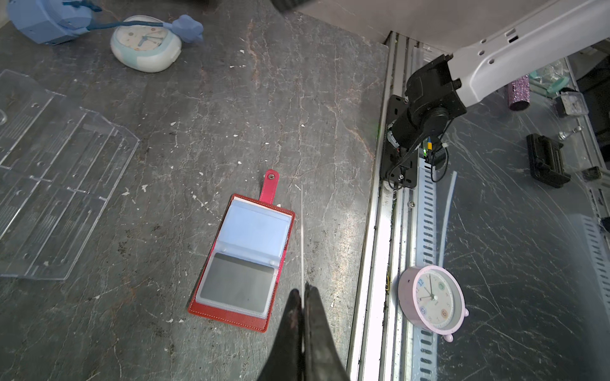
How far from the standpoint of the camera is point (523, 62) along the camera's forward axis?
0.836 ft

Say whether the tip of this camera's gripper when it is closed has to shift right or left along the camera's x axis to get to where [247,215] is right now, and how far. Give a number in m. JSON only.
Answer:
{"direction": "left", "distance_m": 0.086}

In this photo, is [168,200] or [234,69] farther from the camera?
[234,69]

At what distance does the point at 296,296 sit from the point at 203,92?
41.3 cm

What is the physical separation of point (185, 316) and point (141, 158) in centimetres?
23.1

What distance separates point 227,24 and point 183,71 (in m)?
0.156

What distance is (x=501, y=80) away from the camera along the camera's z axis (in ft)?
0.900

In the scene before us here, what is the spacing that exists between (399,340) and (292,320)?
325mm

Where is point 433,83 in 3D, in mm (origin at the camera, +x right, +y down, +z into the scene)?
(188, -132, 311)

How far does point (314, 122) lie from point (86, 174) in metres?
0.371

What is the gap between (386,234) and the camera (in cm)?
36.7

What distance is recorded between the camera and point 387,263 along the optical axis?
35.4 centimetres

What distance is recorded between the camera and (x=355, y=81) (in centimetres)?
48.4

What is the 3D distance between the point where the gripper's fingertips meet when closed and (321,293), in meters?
0.247

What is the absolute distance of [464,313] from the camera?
0.304 meters

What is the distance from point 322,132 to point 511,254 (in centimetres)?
41.0

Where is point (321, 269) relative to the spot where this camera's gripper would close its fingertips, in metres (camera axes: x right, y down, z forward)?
(0.026, 0.077, 0.233)

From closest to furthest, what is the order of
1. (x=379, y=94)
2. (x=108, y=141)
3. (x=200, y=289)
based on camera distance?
(x=200, y=289), (x=108, y=141), (x=379, y=94)

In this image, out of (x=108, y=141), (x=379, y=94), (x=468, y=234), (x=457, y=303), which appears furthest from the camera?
(x=379, y=94)

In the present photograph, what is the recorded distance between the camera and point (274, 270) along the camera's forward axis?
306 mm

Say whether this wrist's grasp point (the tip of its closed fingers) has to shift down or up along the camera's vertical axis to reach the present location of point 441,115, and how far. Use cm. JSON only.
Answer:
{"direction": "up", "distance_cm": 14.0}

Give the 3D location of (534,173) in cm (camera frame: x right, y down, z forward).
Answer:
(50.6, -1.3, 46.9)

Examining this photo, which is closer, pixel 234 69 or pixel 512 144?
pixel 234 69

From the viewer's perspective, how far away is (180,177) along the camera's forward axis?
33.7cm

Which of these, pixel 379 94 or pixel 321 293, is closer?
pixel 321 293

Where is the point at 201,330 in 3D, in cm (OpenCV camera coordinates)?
(-13.3, 18.0, 27.4)

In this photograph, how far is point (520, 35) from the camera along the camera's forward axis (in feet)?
0.811
